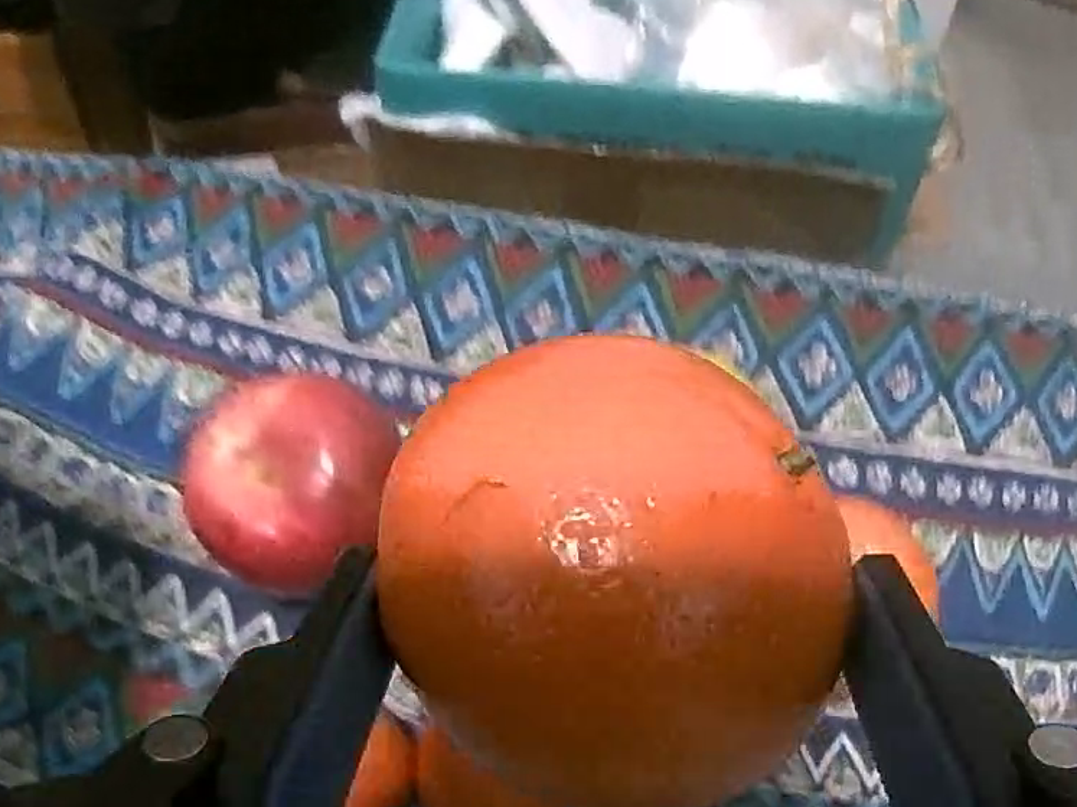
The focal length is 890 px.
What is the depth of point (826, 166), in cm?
52.6
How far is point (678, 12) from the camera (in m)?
0.535
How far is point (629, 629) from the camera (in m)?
0.096
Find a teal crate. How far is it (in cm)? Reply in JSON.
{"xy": [860, 139], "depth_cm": 51.2}
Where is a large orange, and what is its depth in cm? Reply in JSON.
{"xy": [612, 555], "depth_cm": 9.7}
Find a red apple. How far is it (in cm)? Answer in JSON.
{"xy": [283, 470], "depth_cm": 24.6}
